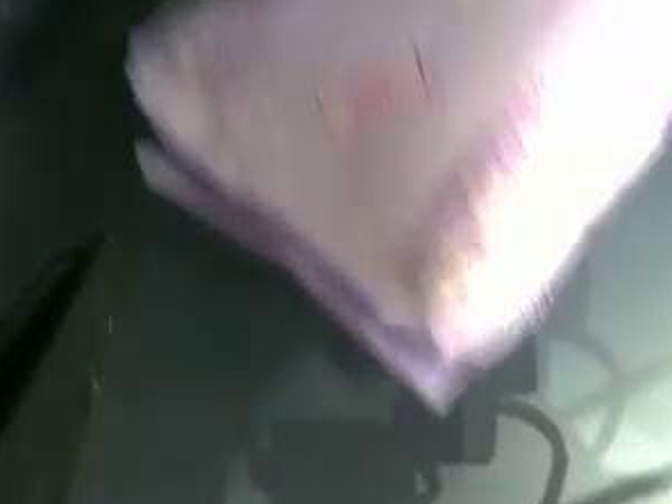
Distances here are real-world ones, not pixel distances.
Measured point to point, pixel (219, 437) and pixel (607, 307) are 13.7 cm apart.
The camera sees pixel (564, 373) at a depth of 23.1 cm.
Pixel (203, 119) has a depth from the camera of 16.7 cm.
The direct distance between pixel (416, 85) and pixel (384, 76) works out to 0.7 cm.
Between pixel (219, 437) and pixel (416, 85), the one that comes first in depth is pixel (416, 85).
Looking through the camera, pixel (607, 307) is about 23.0 cm away.
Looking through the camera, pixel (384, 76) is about 15.2 cm away.
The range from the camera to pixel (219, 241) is 26.8 cm.
